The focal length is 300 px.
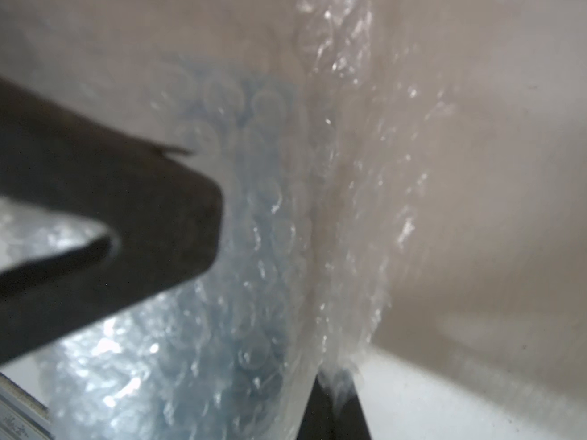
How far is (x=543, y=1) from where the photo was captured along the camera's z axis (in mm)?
70

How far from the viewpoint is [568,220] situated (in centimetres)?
7.8

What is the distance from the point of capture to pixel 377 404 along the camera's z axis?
119 millimetres

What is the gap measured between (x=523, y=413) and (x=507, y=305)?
0.038m

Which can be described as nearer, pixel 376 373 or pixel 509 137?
pixel 509 137

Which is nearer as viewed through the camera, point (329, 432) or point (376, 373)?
point (329, 432)

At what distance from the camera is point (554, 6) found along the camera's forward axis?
2.74 inches

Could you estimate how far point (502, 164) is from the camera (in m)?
0.081

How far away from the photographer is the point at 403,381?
0.112 m

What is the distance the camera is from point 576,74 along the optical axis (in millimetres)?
70

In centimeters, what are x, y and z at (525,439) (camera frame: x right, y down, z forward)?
(8.1, 7.2, 9.7)

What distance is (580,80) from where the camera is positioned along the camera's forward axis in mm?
70

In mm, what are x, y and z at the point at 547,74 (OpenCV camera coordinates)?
(68, -36, 73)

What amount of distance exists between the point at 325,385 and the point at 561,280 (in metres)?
0.076

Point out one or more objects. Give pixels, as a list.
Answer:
- bluish form (254, 232)

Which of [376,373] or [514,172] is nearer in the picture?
[514,172]

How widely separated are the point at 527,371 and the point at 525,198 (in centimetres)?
5.5

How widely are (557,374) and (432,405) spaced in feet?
0.140
